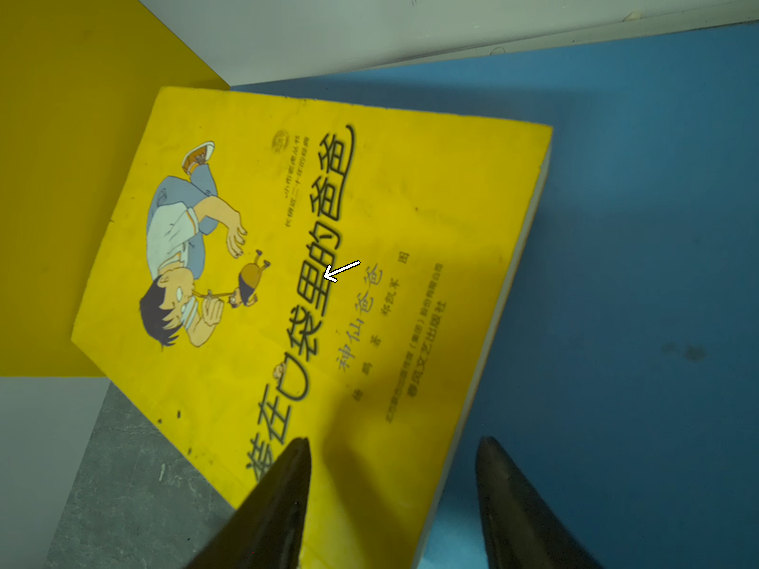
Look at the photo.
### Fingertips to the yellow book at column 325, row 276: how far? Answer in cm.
5.7 cm

